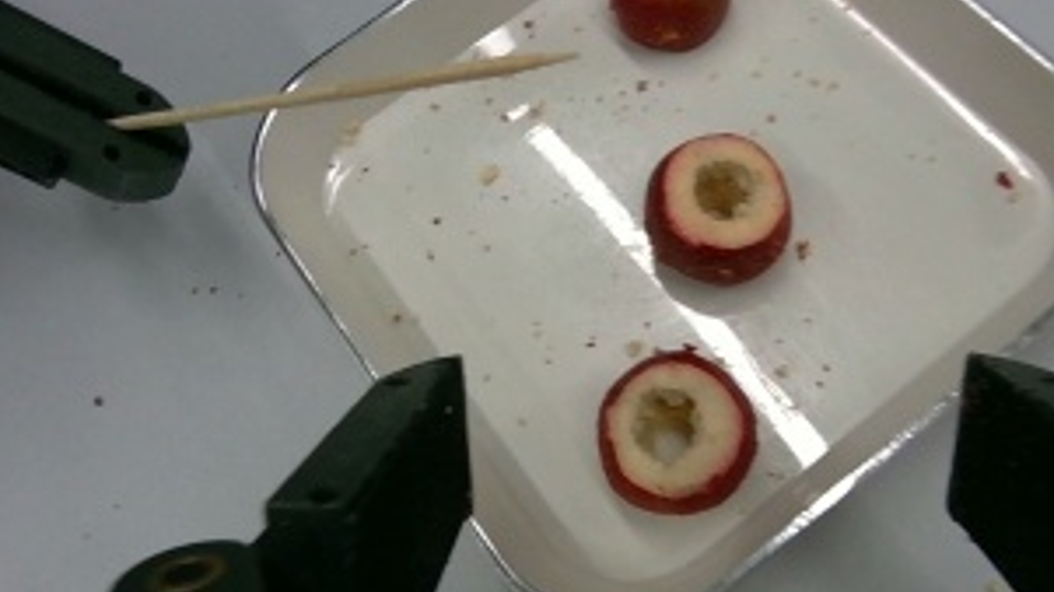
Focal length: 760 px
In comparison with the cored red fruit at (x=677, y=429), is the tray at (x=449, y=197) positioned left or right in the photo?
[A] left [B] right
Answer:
[A]
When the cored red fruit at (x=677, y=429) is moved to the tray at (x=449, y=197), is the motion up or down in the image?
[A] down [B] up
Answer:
[B]
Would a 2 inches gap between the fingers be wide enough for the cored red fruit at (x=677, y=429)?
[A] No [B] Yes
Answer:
[B]
